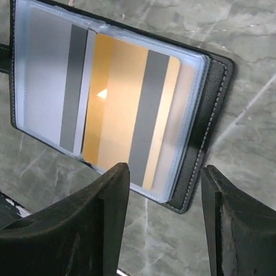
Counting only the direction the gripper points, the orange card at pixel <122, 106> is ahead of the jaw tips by 43 millimetres.
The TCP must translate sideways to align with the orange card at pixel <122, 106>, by 29 millimetres to the left.
